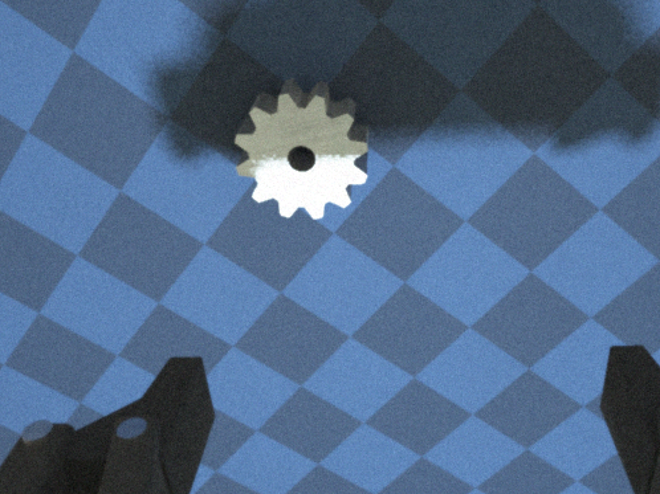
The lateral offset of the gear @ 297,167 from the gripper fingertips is 0.029 m to the left.
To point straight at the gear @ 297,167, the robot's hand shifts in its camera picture up.
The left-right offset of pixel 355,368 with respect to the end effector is 0.015 m to the left.
